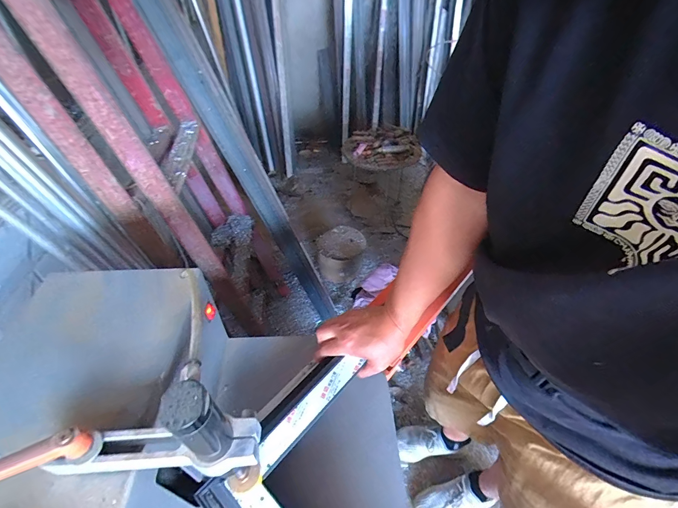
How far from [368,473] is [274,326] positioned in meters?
1.127

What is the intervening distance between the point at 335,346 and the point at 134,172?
55.5cm

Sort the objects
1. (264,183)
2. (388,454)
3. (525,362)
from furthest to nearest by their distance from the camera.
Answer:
(264,183) → (388,454) → (525,362)

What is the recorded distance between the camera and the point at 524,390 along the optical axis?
16.42 inches

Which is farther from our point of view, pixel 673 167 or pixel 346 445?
pixel 346 445

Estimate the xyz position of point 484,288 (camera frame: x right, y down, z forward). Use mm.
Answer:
(161, 39, 377)

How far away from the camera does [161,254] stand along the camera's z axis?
2.737ft

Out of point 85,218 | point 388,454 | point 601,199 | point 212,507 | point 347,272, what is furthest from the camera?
point 347,272

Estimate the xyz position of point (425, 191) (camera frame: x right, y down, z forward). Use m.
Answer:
(0.113, -0.082, 0.441)

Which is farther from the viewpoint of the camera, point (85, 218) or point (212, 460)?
point (85, 218)

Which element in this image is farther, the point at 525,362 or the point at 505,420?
the point at 505,420

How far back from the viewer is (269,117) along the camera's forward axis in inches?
106.60

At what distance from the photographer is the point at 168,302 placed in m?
0.472

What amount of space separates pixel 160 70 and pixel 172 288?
865mm

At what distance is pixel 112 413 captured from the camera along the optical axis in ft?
1.200

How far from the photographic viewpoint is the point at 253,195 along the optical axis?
107.7 centimetres

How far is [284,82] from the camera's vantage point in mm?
2623

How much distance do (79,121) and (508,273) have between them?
1.271 m

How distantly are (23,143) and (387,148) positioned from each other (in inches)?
64.80

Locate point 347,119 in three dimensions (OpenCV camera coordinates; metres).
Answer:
(0.069, -1.059, 2.662)

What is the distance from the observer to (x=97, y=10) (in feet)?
2.645

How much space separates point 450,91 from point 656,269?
10.20 inches

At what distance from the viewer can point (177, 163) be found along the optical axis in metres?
0.902
